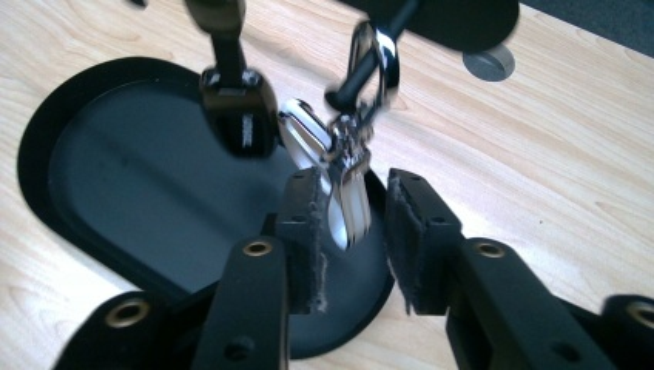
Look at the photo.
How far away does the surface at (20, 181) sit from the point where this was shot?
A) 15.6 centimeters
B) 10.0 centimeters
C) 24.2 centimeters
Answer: C
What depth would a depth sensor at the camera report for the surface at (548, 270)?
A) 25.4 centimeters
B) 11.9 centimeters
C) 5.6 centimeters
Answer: A
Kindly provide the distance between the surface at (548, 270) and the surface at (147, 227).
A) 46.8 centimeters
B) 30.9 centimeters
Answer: B
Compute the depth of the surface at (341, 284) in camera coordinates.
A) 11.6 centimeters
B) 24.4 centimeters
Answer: B
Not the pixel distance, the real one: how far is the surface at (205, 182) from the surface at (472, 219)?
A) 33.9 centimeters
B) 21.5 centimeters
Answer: B
